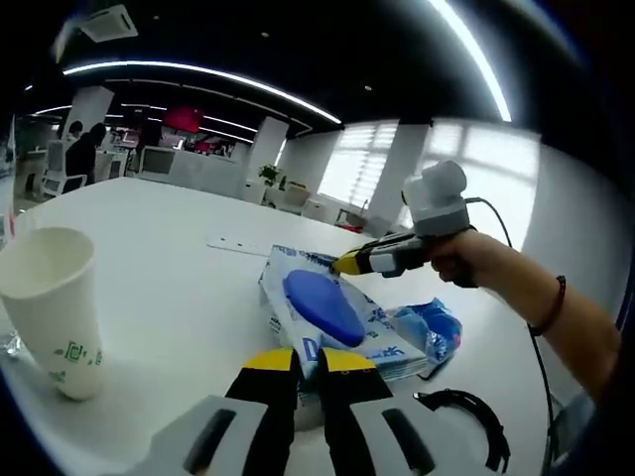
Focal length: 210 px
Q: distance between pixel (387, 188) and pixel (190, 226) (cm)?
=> Roughly 316.1 cm
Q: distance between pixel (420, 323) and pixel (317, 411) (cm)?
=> Roughly 15.2 cm
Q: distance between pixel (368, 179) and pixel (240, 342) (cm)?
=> Roughly 371.4 cm
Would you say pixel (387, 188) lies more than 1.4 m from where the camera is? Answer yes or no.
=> Yes
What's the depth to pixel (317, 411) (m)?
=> Roughly 0.122 m
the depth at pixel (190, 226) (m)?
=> Roughly 0.375 m
